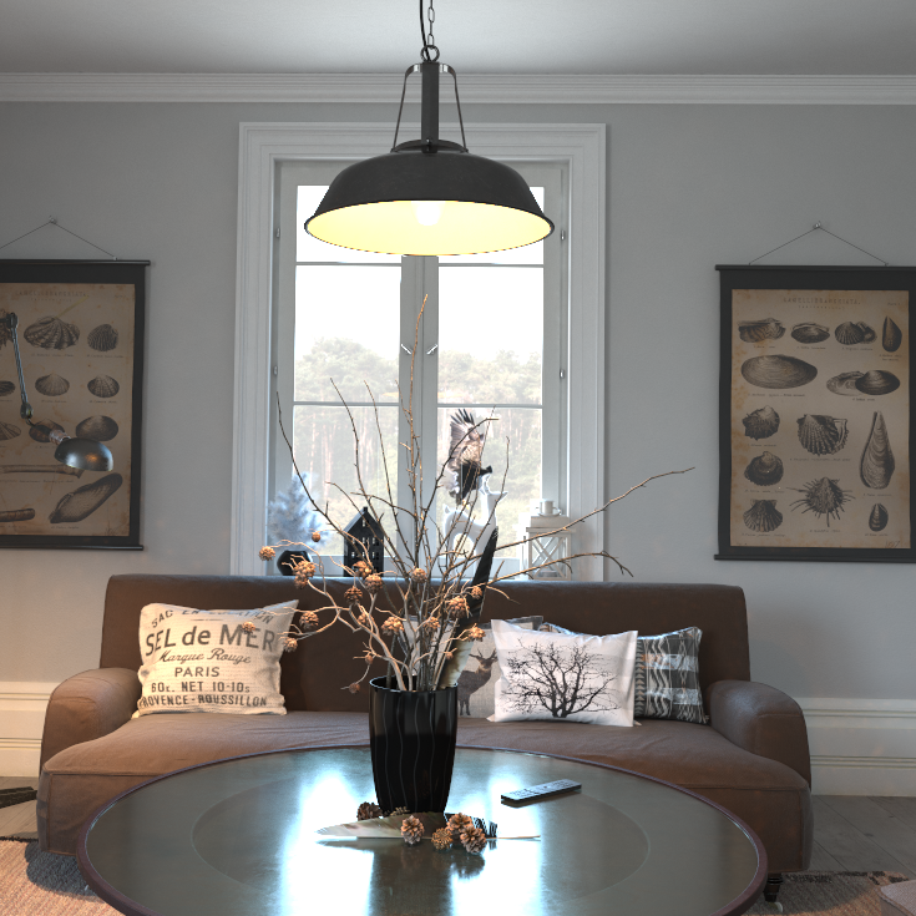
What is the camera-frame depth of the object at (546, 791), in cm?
239.3
